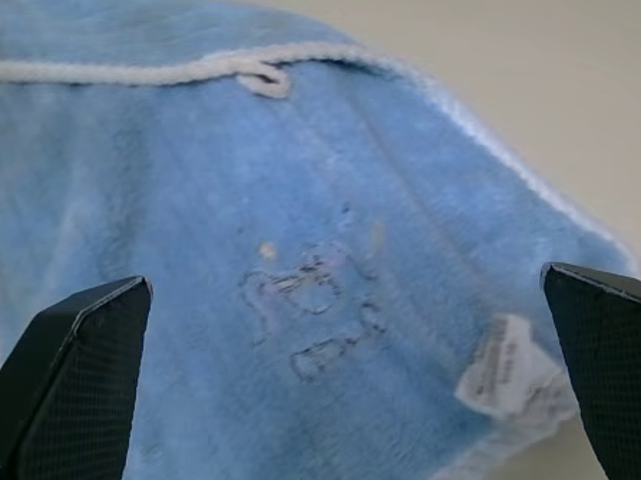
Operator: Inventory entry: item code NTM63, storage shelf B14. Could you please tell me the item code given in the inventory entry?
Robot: The item code is NTM63.
Operator: For this image, determine the depth of the white tag near (504, 367). Round it. Spell it out.
Robot: sixteen centimetres
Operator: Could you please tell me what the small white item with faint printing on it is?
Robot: It is a fabric label attached near the edge of the cloth.
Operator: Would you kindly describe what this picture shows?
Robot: A blue, fuzzy cloth with white edging, a small loop, a white label and worn stitched outlines lies on a pale surface between two dark gripper fingers.
Operator: How far do you reckon point (396, 135) is from point (62, 179)? Round it. Spell it out.
Robot: fourteen centimetres
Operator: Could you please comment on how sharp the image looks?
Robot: The image is rather soft and slightly blurry, so the printing on the label can't be read.
